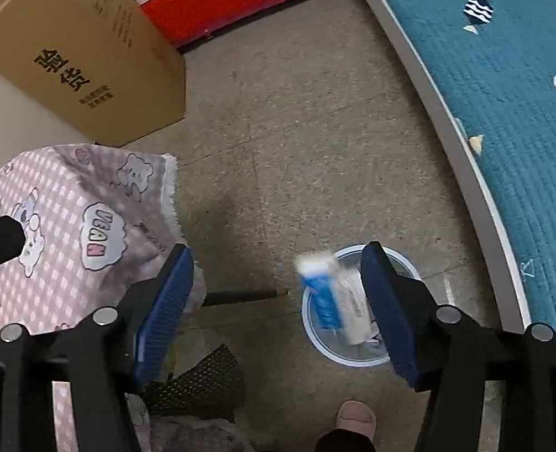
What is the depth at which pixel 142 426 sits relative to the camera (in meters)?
0.333

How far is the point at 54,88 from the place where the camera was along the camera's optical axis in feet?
3.191

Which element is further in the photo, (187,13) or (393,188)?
(187,13)

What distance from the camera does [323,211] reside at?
0.990 m

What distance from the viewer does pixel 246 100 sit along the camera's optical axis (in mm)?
1198

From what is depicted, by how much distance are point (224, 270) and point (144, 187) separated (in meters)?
0.489

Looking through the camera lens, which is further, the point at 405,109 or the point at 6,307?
the point at 405,109

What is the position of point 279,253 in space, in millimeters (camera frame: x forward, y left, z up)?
(1004, -6, -80)

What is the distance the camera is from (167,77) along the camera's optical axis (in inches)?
46.74

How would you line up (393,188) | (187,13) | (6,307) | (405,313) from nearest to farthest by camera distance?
1. (405,313)
2. (6,307)
3. (393,188)
4. (187,13)

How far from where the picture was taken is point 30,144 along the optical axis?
0.980 metres

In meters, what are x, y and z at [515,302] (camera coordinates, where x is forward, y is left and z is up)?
(0.433, -0.366, -0.138)

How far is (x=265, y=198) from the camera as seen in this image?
1066 millimetres

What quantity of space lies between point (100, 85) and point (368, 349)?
1.175 metres

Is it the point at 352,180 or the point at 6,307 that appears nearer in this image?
the point at 6,307

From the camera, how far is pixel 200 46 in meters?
1.377

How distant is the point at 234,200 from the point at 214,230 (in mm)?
117

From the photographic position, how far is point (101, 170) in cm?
51.8

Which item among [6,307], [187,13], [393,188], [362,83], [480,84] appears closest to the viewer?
[6,307]

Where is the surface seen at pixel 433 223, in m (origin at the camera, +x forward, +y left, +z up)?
(0.867, -0.422, -0.007)

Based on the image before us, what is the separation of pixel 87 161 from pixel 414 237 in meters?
0.795

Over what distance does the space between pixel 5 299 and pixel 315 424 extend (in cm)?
80.6

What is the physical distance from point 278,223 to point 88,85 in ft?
2.708
